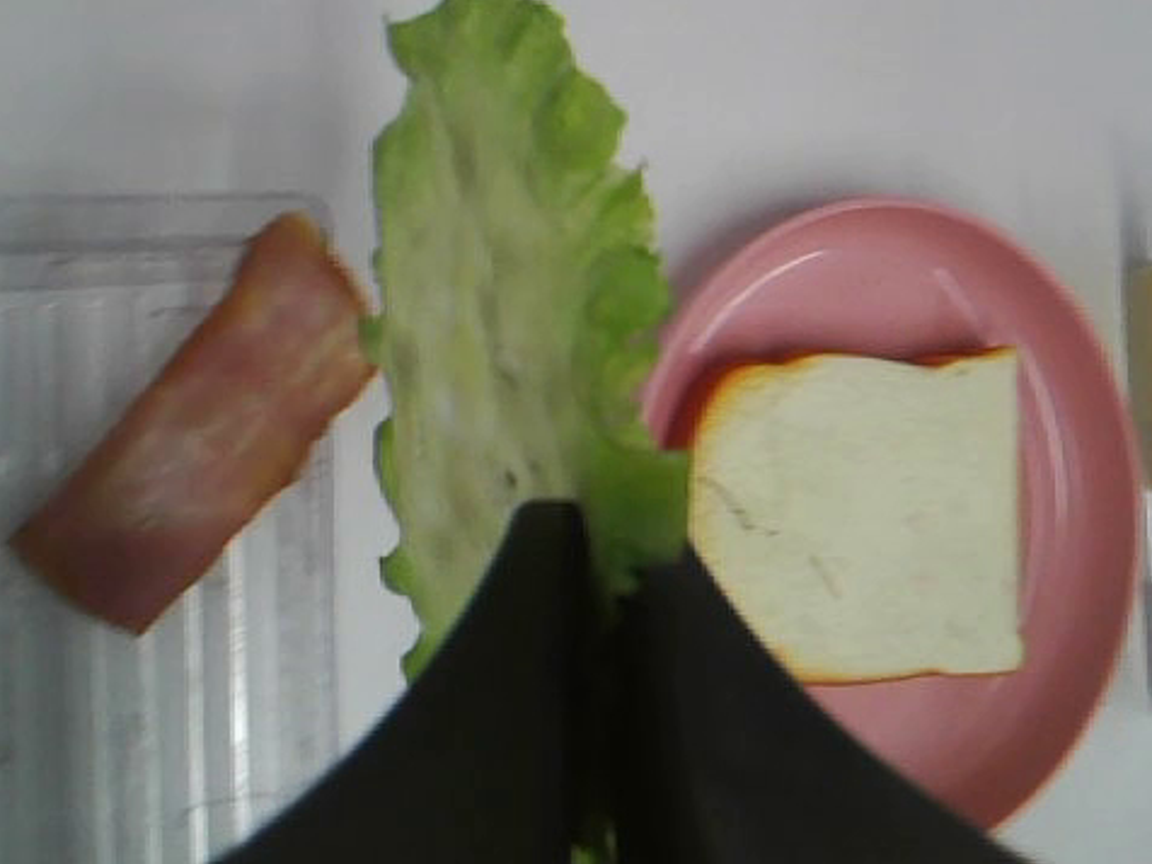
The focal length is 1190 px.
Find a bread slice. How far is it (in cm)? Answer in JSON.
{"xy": [857, 480], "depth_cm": 38.2}
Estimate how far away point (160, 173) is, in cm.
32.5
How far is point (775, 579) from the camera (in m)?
0.37
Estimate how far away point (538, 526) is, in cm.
10.9
